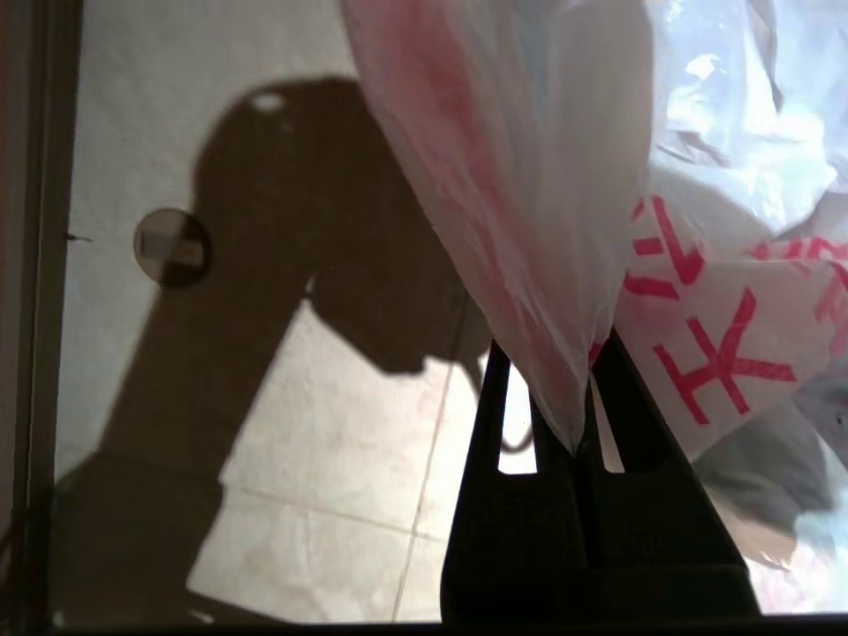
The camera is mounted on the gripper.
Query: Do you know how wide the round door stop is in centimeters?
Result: 6.2
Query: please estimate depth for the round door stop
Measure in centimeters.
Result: 44.2
